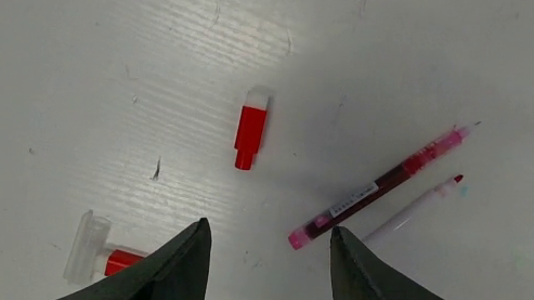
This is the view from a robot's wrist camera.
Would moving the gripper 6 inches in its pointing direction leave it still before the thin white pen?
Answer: no
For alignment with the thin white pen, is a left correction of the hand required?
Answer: no
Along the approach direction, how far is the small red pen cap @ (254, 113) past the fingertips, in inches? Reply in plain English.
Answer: Still 3.4 inches.
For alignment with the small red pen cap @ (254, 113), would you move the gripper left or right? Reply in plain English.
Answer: Left, judging by the image.
